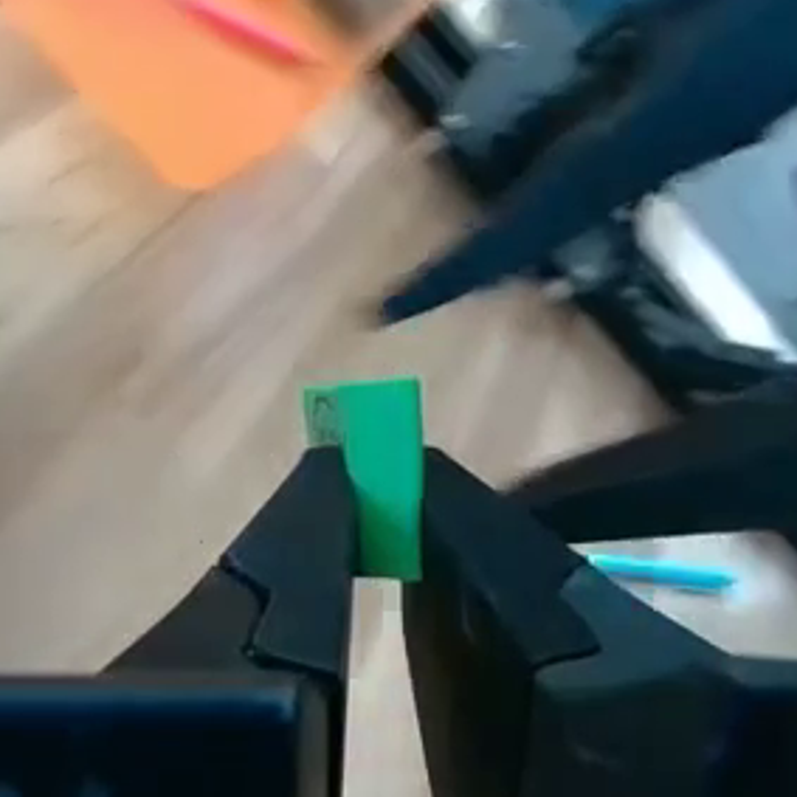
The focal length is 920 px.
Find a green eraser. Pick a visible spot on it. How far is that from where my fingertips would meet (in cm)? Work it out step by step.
Where the fingertips would meet: at (383, 497), depth ≈ 11.0 cm
Green eraser: at (364, 415), depth ≈ 9.8 cm
Ahead = object depth - fingertip depth = 9.8 - 11.0 = -1.2 cm
Right of the fingertips ≈ -0.3 cm
Down from the fingertips ≈ -1.1 cm
Total distance = √(ahead² + right² + down²) = √((-1.2)² + (-0.3)² + (-1.1)²) = 1.7 cm
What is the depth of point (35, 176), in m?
0.33
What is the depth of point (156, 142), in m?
0.38
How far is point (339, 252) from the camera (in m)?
0.42
